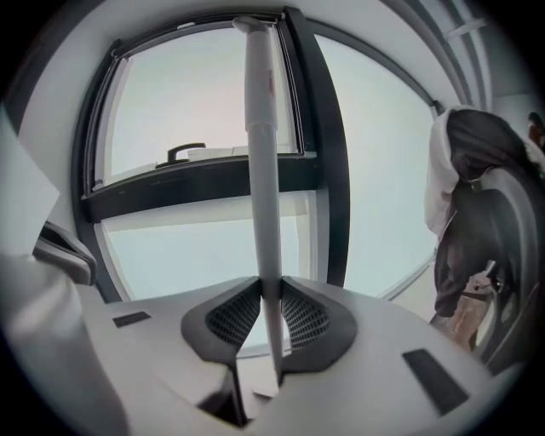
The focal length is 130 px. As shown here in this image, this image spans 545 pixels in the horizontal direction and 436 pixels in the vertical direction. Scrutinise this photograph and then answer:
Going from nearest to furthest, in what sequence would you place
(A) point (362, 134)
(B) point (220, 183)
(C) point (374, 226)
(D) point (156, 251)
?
(B) point (220, 183) < (D) point (156, 251) < (A) point (362, 134) < (C) point (374, 226)

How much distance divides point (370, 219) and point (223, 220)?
570 mm

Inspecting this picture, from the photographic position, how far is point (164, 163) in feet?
0.982

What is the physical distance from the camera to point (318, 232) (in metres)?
0.372

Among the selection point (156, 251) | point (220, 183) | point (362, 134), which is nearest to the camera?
point (220, 183)

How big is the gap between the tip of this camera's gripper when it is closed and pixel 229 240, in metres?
0.309

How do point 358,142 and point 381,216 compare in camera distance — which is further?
point 381,216

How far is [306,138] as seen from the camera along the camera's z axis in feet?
1.016

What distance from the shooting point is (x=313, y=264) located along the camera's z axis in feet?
1.362

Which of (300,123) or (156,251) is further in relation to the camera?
(156,251)

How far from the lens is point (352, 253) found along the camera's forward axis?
47.2 centimetres

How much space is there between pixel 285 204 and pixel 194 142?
0.347 metres

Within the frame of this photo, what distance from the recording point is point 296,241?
426 millimetres

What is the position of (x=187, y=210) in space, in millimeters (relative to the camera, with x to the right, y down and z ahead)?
(-257, -16, 348)

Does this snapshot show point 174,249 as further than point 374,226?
No

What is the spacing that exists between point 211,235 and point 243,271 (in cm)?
15.9

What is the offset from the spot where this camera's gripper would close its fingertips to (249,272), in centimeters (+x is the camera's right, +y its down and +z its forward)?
(-7.4, 13.8, 30.8)

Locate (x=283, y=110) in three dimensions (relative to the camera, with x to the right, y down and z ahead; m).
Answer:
(0.037, -0.348, 0.353)

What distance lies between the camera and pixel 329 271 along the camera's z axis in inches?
13.49

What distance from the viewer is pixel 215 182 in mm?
302

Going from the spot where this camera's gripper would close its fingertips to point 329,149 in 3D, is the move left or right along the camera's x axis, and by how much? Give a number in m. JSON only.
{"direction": "right", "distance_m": 0.150}

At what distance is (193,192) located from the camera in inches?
11.64

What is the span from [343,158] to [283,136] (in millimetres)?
198

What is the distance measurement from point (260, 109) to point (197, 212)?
1.183 ft

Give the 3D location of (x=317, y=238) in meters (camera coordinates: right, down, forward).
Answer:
(0.139, 0.071, 0.386)

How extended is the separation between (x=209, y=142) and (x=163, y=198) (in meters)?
0.215

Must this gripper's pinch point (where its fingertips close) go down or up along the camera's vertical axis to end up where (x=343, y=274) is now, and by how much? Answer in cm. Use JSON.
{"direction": "down", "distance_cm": 13.0}
